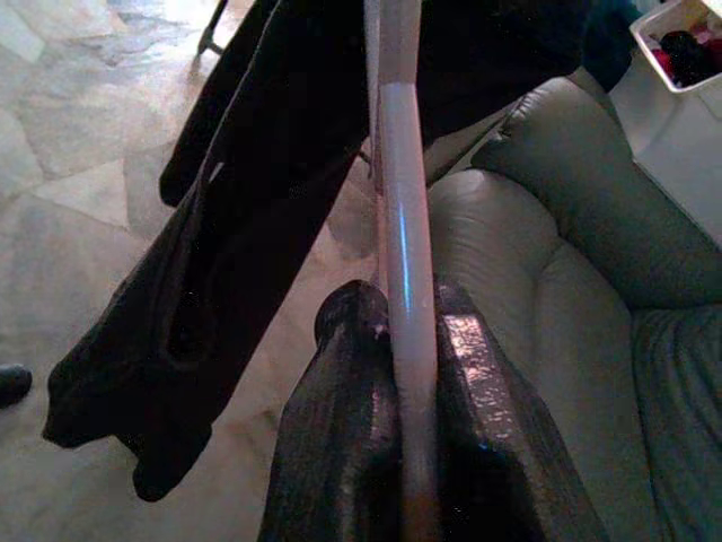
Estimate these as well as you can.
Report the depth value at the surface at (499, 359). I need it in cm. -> That's 6.5 centimetres.
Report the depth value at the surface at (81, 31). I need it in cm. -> That's 102.2 centimetres.
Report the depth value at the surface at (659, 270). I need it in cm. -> That's 85.4 centimetres.
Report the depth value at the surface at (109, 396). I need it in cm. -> That's 27.6 centimetres.
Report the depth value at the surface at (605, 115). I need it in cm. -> That's 85.1 centimetres.
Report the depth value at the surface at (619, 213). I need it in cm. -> That's 81.9 centimetres.
